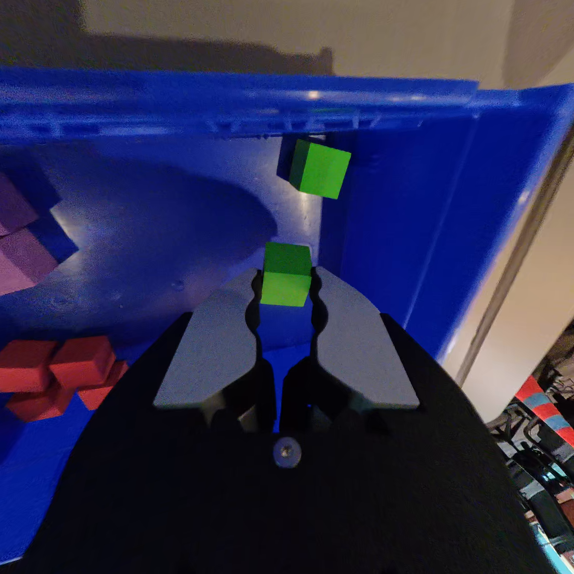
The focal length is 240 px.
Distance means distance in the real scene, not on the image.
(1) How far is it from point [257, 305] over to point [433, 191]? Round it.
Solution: 4 in.
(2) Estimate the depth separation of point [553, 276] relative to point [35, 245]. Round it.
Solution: 6 in.
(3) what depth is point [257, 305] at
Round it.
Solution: 4 in.
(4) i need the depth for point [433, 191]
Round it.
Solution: 4 in.
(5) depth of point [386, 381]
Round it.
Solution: 3 in.
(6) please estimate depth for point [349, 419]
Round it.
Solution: 2 in.
